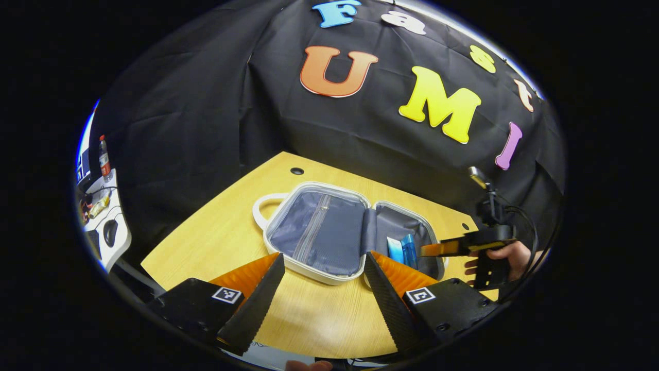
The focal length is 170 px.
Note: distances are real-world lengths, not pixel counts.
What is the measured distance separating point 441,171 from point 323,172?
1.698 ft

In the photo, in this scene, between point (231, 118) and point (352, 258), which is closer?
point (352, 258)

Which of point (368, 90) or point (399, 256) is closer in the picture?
point (399, 256)

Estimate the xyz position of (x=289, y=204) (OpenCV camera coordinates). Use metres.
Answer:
(-0.087, 0.040, 0.356)

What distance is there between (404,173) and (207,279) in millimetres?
754

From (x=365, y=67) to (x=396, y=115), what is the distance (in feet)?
0.82

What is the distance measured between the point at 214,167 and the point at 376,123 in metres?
0.71

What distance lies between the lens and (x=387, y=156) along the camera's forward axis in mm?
622

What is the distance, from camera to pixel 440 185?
628 millimetres

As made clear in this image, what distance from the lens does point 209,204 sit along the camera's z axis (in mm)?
341

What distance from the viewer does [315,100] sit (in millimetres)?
560

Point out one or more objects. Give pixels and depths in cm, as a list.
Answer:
- white-and-blue tube (395, 249): 37.1 cm
- wooden table (221, 232): 29.4 cm
- small white suitcase (289, 259): 25.0 cm

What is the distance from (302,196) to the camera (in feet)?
1.31

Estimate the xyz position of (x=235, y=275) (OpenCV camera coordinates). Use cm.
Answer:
(-6.6, 7.1, 8.8)

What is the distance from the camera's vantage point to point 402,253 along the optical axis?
0.36 meters

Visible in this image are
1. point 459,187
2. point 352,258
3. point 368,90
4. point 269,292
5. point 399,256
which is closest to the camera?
point 269,292

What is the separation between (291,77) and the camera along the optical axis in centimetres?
50.9

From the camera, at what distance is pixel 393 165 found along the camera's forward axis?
0.64 metres
